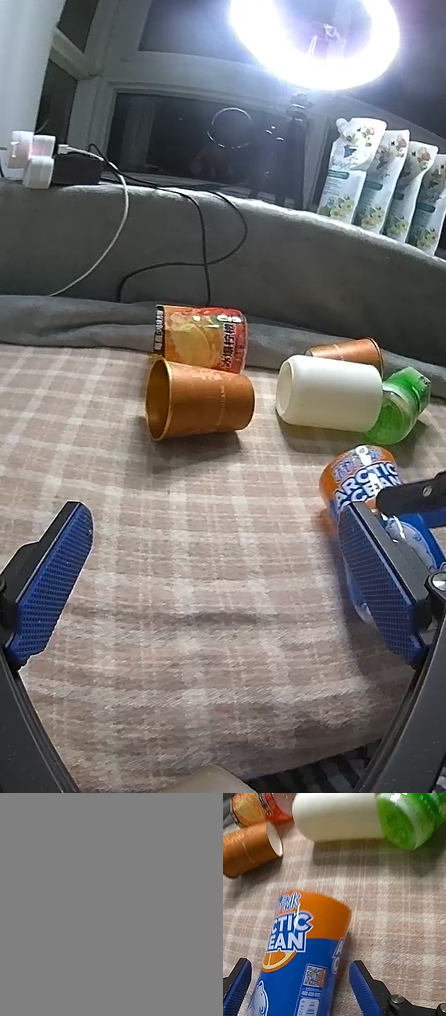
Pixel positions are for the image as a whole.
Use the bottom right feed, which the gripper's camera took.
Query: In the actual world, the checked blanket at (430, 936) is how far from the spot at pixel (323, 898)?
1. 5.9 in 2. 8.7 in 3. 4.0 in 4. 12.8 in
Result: 3. 4.0 in
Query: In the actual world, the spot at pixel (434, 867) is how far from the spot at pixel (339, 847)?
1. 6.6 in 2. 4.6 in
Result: 2. 4.6 in
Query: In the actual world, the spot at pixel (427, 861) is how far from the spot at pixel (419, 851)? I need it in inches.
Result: 0.6 in.
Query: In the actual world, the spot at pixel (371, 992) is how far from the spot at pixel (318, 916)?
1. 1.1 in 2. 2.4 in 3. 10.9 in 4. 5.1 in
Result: 2. 2.4 in
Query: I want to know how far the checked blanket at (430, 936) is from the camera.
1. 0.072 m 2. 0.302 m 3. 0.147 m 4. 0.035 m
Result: 3. 0.147 m
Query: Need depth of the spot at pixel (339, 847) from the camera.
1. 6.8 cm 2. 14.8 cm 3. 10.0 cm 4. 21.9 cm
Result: 4. 21.9 cm
